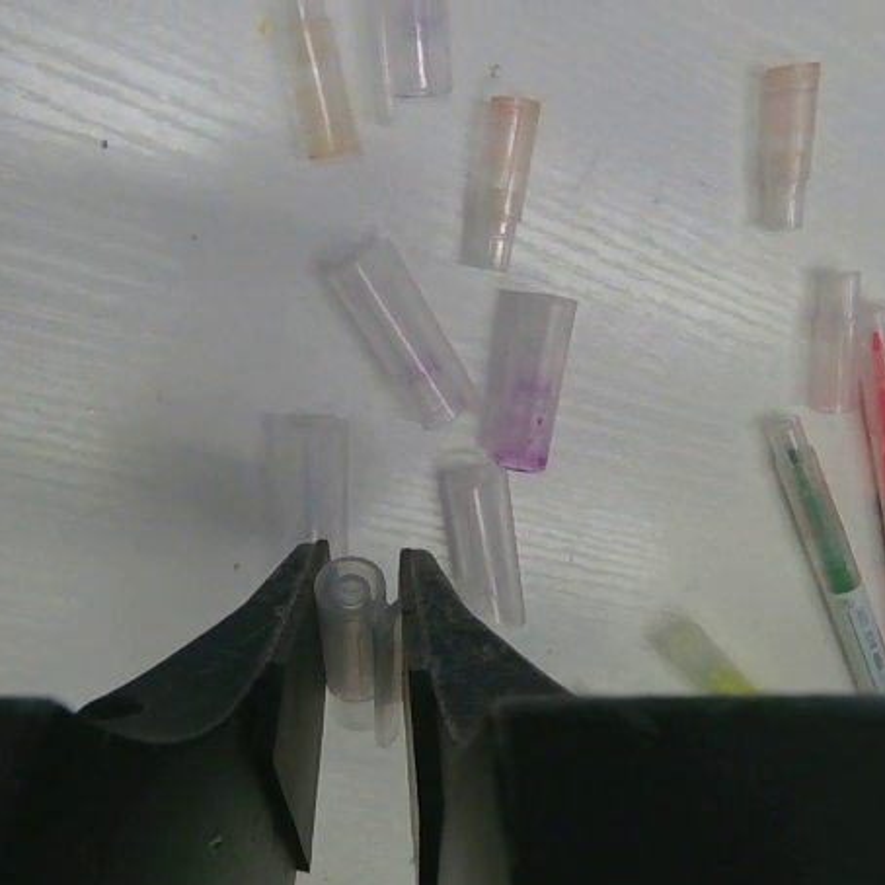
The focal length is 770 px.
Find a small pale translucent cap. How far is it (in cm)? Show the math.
Pixel: (833, 375)
Edge pixels: (832, 412), (837, 274)
Size in the image = √((837 - 832)² + (412 - 274)²) = 138 px
Actual size ≈ 3.4 cm
Distance from the camera = focal length × actual size / size in the image = 770 × 3.4 / 138 = 19.0 cm
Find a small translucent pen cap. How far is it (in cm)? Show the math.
Pixel: (509, 135)
Edge pixels: (482, 268), (514, 97)
Size in the image = √((514 - 482)² + (268 - 97)²) = 174 px
Actual size ≈ 3.4 cm
Distance from the camera = focal length × actual size / size in the image = 770 × 3.4 / 174 = 15.0 cm
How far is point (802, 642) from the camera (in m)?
0.21
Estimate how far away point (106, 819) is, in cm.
4.4
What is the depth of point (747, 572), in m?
0.20
